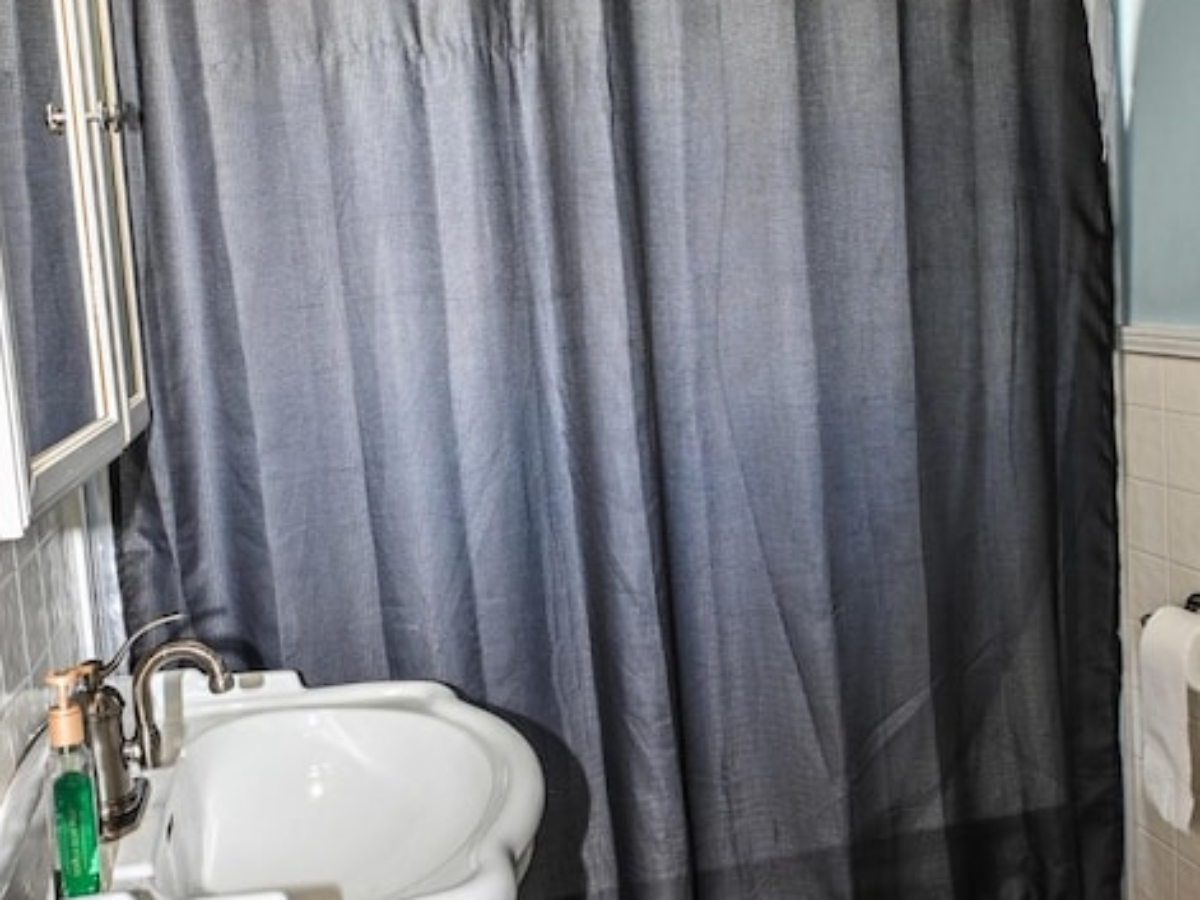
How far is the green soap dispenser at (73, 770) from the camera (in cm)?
113.5
